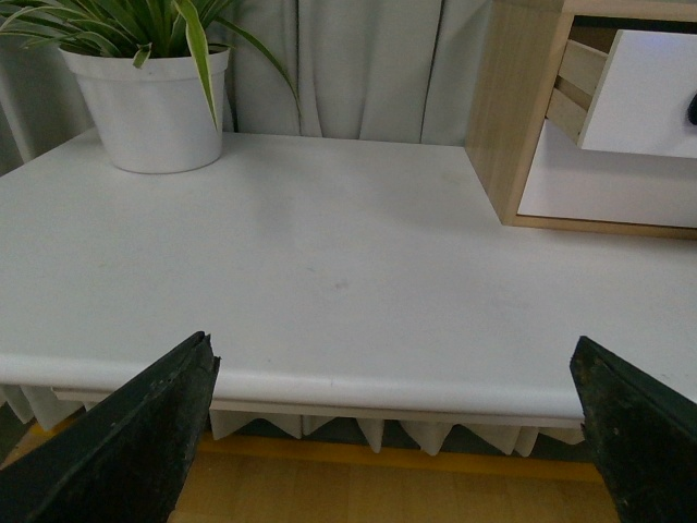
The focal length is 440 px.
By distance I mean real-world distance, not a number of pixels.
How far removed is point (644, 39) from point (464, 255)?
0.21m

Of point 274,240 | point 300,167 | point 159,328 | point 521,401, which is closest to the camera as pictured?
point 521,401

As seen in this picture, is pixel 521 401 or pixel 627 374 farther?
pixel 521 401

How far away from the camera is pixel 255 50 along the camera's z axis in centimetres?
60.2

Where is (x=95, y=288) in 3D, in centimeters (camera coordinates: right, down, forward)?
(-20.6, 1.7, 35.1)

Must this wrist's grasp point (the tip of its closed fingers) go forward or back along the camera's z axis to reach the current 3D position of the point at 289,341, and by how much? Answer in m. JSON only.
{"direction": "forward", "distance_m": 0.208}

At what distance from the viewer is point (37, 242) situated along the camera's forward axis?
1.324ft

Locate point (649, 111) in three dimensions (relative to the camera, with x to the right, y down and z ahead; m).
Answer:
(0.215, -0.111, 0.307)

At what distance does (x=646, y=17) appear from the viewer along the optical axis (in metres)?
0.35

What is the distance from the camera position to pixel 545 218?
1.507ft

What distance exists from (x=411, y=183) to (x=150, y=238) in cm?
31.4

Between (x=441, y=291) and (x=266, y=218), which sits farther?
(x=266, y=218)

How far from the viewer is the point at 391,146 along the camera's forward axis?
68.1 centimetres

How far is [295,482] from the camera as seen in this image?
985 millimetres

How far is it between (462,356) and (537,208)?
22.7 cm

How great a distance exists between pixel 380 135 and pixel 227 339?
475 millimetres

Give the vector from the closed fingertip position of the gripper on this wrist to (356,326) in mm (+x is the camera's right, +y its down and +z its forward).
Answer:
(-4, 26, 225)

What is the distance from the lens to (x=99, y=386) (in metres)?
0.28

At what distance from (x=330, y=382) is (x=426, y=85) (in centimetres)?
49.9

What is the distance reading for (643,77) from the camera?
0.29m

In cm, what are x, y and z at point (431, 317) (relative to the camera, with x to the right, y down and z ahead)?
(6.5, 3.9, 34.0)

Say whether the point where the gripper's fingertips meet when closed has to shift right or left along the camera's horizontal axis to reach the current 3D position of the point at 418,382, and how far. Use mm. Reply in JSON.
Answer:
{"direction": "right", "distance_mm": 36}

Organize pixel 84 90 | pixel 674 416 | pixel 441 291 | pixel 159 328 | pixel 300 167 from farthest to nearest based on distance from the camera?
pixel 300 167 → pixel 84 90 → pixel 441 291 → pixel 159 328 → pixel 674 416

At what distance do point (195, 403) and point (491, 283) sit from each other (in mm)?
333

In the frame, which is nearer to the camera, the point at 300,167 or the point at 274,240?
the point at 274,240

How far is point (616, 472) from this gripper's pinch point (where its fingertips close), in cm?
5.1

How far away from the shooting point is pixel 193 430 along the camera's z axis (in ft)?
0.29
